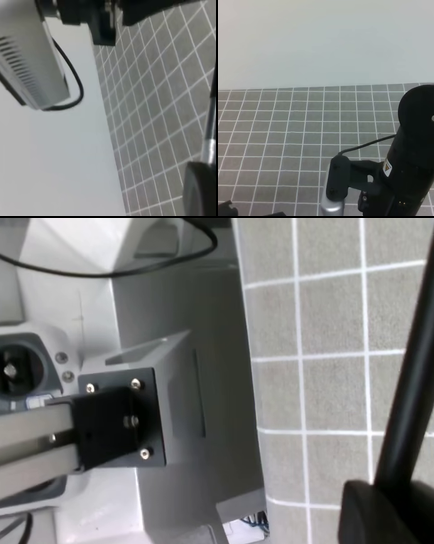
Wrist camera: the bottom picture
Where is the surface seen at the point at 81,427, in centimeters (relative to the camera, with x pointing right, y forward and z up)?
(-8.9, 28.4, -3.0)

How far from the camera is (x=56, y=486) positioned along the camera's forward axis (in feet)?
1.422

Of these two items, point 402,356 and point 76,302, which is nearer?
point 402,356

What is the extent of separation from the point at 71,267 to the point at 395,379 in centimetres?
34.7

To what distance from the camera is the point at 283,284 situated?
285 millimetres

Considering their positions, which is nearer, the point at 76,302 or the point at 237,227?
the point at 237,227

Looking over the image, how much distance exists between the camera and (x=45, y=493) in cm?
43.1

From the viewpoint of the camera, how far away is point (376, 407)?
27.1cm

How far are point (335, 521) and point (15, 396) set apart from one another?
1.019 ft

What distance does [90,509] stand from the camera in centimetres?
50.6

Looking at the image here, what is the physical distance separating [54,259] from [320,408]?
0.330m

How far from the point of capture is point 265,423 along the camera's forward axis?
30.2 cm

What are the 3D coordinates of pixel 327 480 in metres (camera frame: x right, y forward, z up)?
(0.074, 0.289, -0.067)

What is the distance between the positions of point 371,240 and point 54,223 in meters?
0.307

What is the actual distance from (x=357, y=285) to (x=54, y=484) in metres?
0.339

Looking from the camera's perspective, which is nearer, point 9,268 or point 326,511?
point 326,511

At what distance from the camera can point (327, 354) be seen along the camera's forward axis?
280 mm

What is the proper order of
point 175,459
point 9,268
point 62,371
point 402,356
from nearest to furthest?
point 402,356
point 175,459
point 62,371
point 9,268

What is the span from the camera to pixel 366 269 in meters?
0.266

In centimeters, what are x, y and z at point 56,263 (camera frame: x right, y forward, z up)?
(-17.0, 46.3, 12.4)

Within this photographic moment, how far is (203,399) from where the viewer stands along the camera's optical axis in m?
0.543

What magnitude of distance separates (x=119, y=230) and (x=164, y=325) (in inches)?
4.83

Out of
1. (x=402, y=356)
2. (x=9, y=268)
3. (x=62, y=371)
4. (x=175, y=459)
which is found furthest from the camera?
(x=9, y=268)
